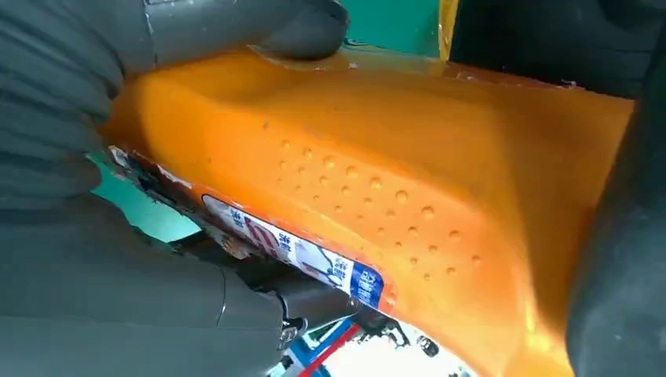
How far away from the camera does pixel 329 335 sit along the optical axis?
2.210 m
